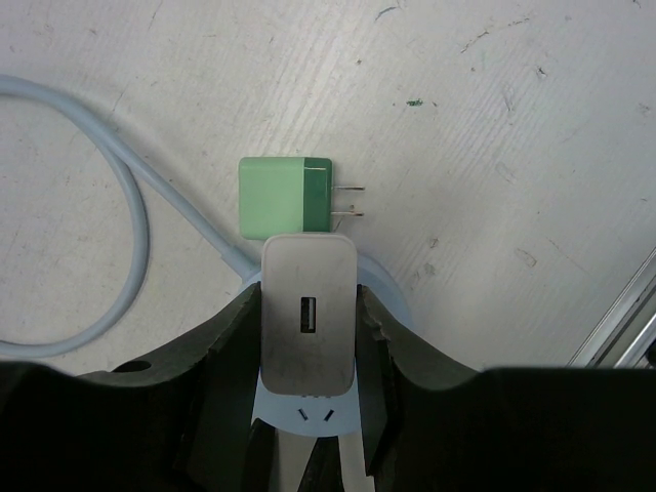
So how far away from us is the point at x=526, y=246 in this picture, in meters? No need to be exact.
The estimated depth of the point at x=526, y=246 from the camera is 0.22 meters.
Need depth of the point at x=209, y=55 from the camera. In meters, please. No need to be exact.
From the lens, the point at x=209, y=55 is about 0.20 meters away.
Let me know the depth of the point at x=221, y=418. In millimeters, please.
The distance between the lens and the point at x=221, y=418 is 84 millimeters.
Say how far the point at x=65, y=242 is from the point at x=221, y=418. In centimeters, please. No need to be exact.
The real-world distance between the point at x=65, y=242 and the point at x=221, y=418 is approximately 19 centimeters.
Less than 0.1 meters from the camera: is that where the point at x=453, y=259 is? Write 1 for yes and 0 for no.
0
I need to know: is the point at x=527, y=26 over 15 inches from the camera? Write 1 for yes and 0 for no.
0
